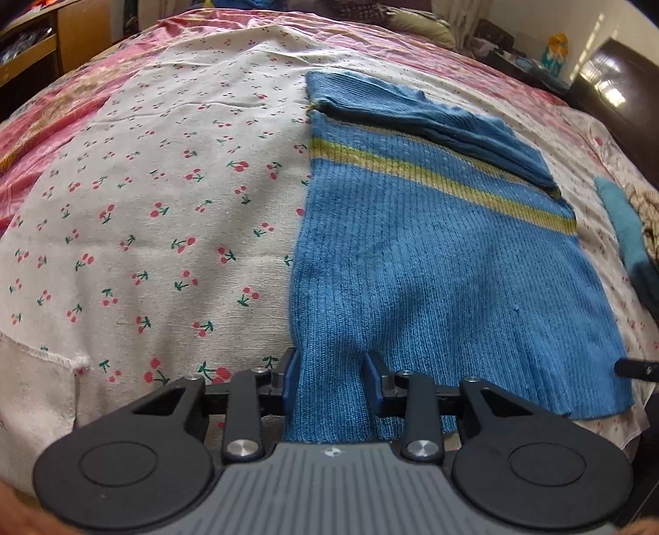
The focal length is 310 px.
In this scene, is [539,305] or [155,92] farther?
[155,92]

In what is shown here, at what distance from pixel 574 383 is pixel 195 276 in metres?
0.282

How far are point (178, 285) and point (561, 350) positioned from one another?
27.7 cm

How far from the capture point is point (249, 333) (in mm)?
164

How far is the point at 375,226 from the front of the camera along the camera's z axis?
8.43 inches

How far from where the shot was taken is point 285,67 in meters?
0.375

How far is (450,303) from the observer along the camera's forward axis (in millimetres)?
185

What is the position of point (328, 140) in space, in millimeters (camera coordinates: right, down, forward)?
(-3, -127, 246)

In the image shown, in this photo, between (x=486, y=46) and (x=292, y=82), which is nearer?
(x=292, y=82)

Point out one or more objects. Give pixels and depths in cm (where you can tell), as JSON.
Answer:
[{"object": "cherry-print sheet", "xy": [144, 247], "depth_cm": 17.3}, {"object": "blue ribbed sweater", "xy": [433, 264], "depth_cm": 19.8}, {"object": "dark headboard", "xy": [610, 95]}]

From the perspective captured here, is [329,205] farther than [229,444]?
Yes

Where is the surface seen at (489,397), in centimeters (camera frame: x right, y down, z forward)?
(4.9, 3.5, 8.3)

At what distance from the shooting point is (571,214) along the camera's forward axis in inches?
11.52

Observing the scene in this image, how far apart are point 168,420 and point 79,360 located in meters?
0.125

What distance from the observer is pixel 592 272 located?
254 millimetres

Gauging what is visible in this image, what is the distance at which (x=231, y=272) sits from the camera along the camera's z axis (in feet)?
0.590

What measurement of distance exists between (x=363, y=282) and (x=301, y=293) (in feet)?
0.124

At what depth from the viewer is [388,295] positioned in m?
0.179
